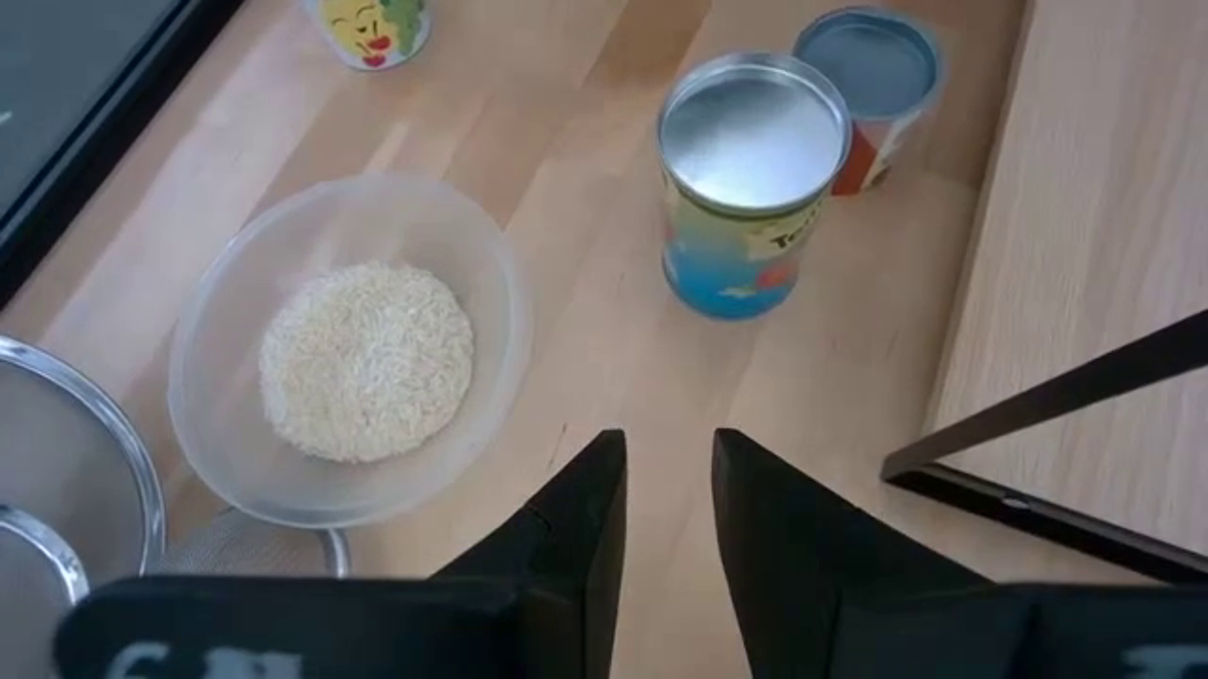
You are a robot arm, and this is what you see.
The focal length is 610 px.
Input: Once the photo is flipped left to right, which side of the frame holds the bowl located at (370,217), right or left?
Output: right
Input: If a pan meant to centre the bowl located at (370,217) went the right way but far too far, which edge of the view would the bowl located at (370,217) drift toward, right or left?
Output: right
